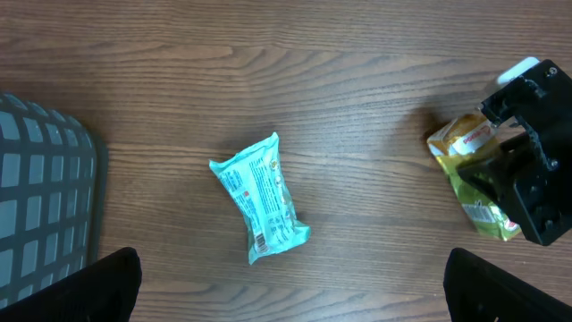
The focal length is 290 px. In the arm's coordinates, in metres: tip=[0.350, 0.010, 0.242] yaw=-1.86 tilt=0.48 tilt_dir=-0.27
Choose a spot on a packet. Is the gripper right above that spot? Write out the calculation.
Packet: pixel (248, 174)
Where the gripper would land: (288, 197)
Offset right in the image ≈ -0.043 m
Offset up in the image ≈ 0.024 m
Image right, in the arm's axes = (cos(yaw), sin(yaw)) = (cos(-1.86), sin(-1.86)) = (-0.285, -0.958)
Image up, in the arm's axes = (-sin(yaw), cos(yaw)) = (0.958, -0.285)
Move = offset right × image right + offset up × image up = -0.043 × (-0.285, -0.958) + 0.024 × (0.958, -0.285) = (0.035, 0.034) m
Goal = tip + move = (0.350, 0.010) + (0.035, 0.034) = (0.385, 0.044) m
Distance to move = √(0.035² + 0.034²) = 0.049 m
Lined up (within 0.02 m)? 0.049 ≥ 0.02, so no
